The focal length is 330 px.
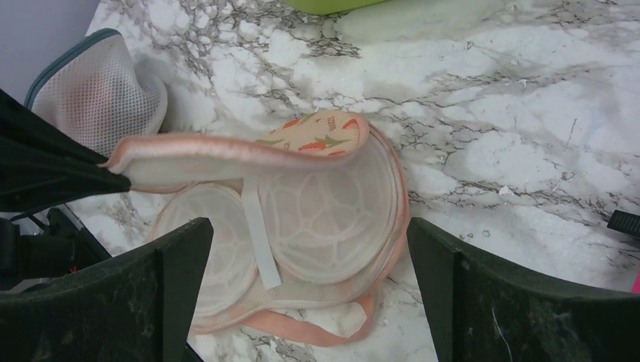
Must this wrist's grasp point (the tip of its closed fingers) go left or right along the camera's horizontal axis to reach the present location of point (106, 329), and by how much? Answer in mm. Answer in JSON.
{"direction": "left", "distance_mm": 44}

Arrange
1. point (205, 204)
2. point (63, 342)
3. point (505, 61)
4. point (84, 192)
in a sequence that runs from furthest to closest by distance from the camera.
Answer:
point (205, 204) → point (505, 61) → point (84, 192) → point (63, 342)

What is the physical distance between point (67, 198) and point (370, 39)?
11.83 inches

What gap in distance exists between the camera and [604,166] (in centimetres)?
23.4

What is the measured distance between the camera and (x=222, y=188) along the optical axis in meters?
0.367

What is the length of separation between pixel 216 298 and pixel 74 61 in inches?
12.06

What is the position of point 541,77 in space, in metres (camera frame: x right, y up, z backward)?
(0.176, 0.085, -0.260)

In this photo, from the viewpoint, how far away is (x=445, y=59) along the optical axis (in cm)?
29.6

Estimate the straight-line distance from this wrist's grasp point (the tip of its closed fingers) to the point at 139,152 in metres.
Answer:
0.138

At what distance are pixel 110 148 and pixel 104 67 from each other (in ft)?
0.309

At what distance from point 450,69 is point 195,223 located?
26.0 cm

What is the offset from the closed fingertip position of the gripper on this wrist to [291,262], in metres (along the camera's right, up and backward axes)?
(-0.022, -0.057, -0.161)

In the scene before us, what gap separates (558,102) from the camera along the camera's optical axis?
25.2 centimetres

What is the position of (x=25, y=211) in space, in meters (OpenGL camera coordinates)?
(-0.216, -0.020, -0.234)

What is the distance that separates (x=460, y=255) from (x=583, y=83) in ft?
0.787

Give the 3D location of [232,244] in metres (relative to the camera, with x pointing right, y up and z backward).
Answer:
(-0.100, -0.068, -0.363)

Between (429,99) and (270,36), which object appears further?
(270,36)

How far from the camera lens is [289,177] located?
1.120 ft

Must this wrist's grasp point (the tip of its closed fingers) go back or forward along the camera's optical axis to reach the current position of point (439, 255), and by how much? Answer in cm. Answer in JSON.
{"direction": "back", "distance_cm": 3.9}

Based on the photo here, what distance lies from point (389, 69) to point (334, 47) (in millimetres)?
69

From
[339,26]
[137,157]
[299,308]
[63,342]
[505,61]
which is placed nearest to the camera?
[63,342]

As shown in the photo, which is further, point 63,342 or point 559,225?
point 559,225

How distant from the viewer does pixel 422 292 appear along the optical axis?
0.424ft

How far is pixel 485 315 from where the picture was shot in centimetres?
7.9

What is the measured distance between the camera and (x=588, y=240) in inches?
9.11

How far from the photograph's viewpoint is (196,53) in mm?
448
